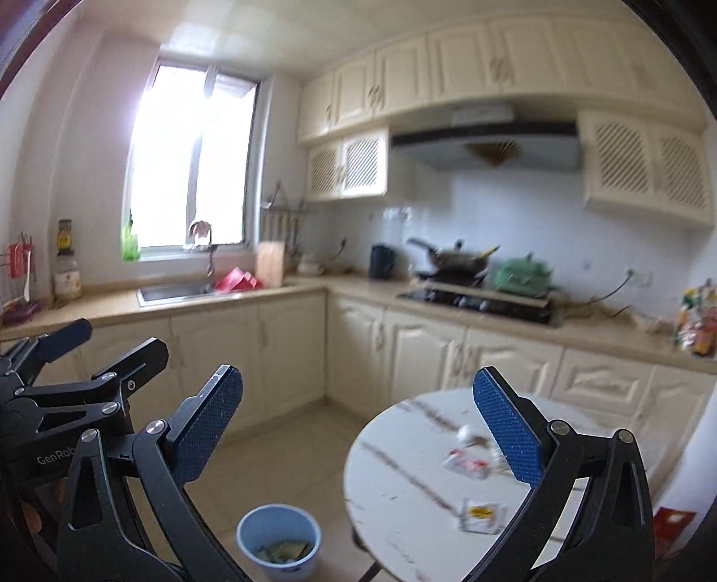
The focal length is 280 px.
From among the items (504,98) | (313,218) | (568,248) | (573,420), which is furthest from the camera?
(313,218)

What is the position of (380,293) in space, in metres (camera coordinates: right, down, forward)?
(0.122, 0.024, 1.402)

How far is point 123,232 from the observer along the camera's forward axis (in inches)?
43.13

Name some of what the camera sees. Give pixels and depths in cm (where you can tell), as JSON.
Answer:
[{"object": "cream cabinet doors", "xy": [287, 353], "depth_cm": 137.9}, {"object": "sink", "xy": [172, 291]}, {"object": "white-red wrapper", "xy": [466, 463], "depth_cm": 37.7}, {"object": "light-blue bin", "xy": [278, 547]}, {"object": "white wad", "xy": [465, 432], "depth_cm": 45.8}, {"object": "round white tabletop", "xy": [403, 483], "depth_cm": 34.6}]

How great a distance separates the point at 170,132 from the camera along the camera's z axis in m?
1.28

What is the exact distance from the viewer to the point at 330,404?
1.63 meters

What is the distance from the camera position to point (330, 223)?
7.212 ft

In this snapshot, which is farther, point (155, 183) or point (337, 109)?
point (337, 109)

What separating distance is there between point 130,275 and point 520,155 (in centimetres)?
210.2

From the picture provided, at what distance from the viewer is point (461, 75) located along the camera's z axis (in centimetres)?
98.3

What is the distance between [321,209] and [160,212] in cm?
122.0

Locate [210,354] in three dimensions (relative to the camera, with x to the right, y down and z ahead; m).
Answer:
(-0.626, 0.287, 1.049)

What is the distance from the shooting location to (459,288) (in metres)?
1.15

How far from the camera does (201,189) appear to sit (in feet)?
5.00

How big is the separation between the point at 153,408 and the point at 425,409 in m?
1.06

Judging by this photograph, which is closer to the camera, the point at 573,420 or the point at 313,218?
the point at 573,420

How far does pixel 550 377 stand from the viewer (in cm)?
80.4

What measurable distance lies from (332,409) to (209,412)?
1711 mm
